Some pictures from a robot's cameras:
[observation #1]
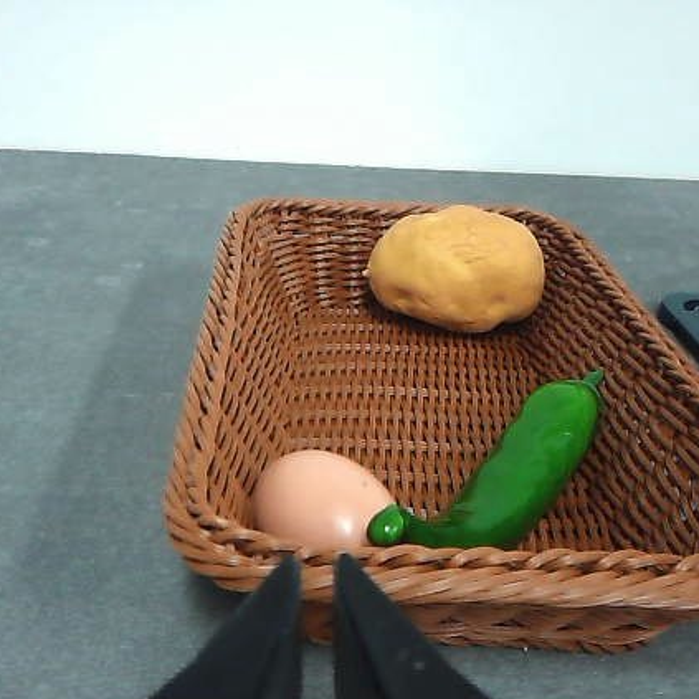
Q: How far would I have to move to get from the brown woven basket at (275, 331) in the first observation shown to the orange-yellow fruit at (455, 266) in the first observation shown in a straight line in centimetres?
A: 9.6cm
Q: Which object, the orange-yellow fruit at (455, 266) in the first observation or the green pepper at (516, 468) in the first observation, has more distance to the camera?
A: the orange-yellow fruit
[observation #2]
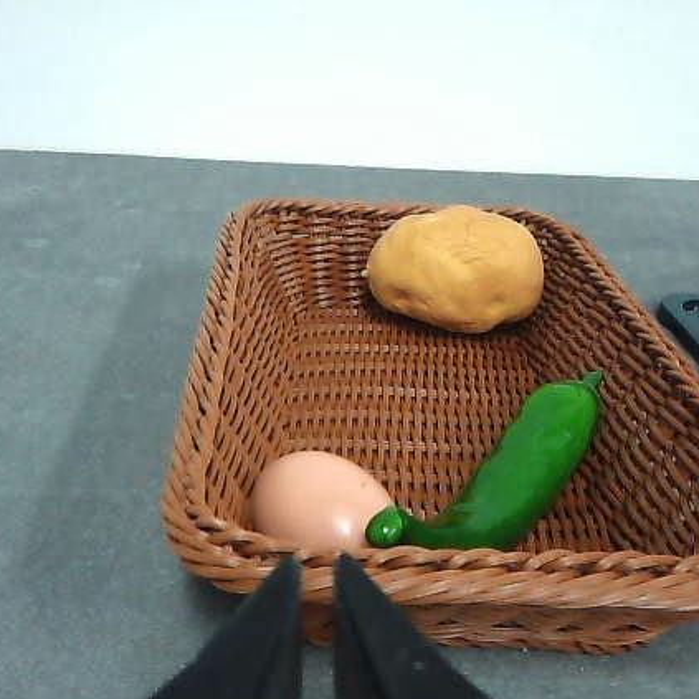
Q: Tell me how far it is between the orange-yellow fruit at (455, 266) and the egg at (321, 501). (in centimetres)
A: 18.0cm
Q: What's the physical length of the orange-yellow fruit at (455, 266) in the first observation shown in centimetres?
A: 9.2cm
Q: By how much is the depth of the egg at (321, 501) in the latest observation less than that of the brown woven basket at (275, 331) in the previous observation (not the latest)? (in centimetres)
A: 14.4cm
